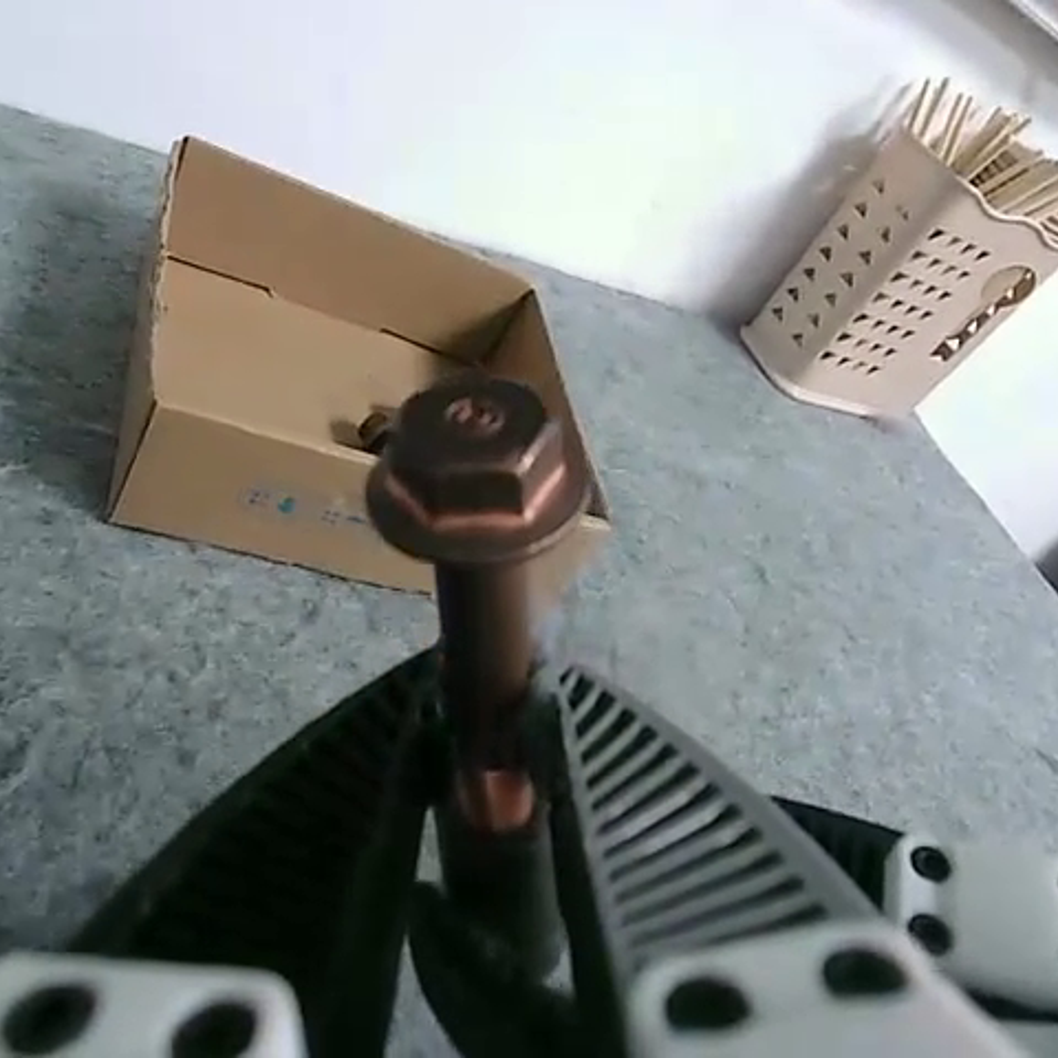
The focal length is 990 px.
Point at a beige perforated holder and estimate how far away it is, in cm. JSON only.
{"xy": [922, 274], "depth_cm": 57.9}
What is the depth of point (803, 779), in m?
0.374
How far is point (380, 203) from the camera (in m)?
0.503
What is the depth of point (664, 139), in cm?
53.5
